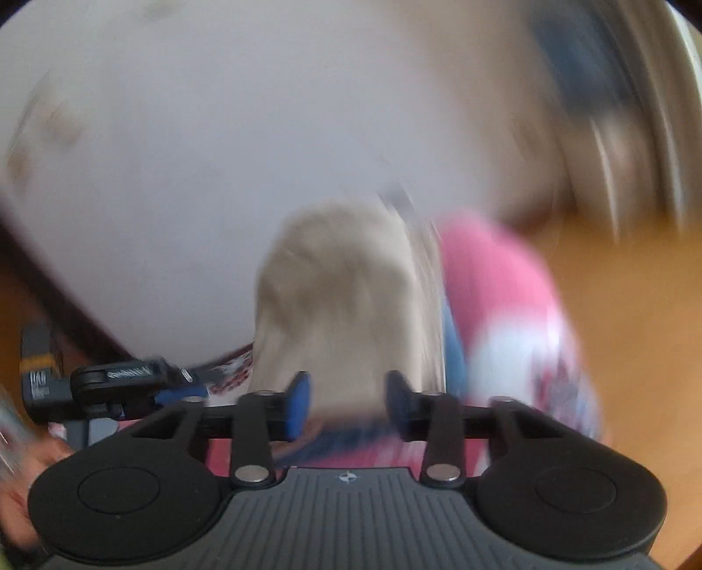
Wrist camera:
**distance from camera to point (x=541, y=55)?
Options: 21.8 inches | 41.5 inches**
21.8 inches

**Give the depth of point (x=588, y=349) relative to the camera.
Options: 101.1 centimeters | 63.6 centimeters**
63.6 centimeters

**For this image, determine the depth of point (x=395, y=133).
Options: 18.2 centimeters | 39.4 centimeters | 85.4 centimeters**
85.4 centimeters

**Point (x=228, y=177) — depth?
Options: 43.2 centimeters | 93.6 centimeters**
93.6 centimeters

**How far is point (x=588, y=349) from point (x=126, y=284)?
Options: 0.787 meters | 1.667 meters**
1.667 meters

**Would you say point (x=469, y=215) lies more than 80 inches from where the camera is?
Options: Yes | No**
No

